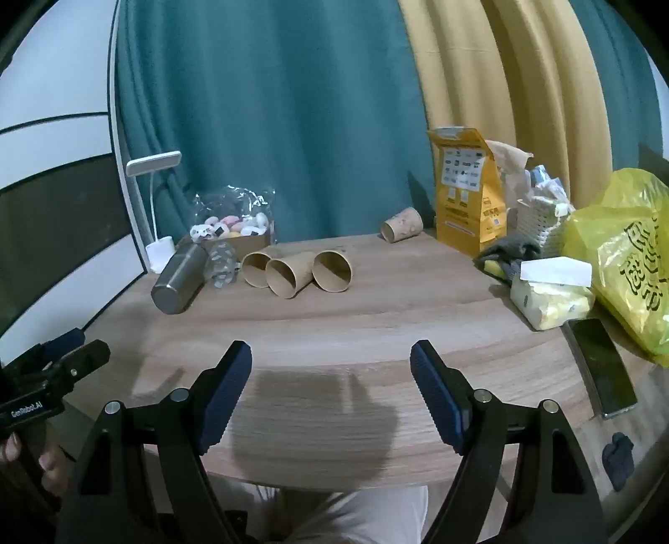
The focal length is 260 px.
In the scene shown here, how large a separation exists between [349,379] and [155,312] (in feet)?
1.366

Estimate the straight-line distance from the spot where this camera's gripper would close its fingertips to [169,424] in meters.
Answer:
0.089

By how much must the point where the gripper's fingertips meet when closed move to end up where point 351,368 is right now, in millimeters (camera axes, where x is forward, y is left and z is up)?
(154, -23, -73)

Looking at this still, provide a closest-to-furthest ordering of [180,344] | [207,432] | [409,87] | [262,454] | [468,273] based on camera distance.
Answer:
[207,432] < [262,454] < [180,344] < [468,273] < [409,87]

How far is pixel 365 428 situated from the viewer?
0.693ft

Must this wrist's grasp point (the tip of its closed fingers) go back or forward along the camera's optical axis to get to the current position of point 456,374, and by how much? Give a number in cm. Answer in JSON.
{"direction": "back", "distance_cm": 4.6}

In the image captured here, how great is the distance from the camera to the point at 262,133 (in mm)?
571

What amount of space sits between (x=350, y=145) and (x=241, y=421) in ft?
1.944

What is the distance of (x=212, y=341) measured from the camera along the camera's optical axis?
13.78 inches

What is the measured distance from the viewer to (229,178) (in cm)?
61.2

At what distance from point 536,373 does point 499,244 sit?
0.243m

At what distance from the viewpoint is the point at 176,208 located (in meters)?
0.635

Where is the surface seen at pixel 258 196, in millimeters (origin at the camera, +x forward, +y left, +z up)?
(633, 190, 199)

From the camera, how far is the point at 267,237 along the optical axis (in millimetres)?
602

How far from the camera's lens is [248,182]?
627mm

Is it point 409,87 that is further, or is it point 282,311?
point 409,87

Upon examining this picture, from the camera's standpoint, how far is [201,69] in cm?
44.8

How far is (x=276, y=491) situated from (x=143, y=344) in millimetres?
336

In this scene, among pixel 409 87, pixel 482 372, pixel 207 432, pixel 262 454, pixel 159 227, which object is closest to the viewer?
pixel 207 432

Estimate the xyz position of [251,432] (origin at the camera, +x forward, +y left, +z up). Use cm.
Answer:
(21.5, 8.0, -16.0)

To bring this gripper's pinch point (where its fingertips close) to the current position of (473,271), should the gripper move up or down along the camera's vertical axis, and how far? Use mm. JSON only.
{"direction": "up", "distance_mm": 40}

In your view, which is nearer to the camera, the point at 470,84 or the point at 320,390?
the point at 320,390

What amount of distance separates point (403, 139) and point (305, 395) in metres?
0.597

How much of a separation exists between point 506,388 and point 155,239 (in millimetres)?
883

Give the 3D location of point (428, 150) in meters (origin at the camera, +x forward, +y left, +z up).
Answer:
(0.586, -0.253, 0.321)

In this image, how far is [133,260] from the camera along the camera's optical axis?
0.581 m

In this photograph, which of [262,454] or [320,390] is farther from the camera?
[320,390]
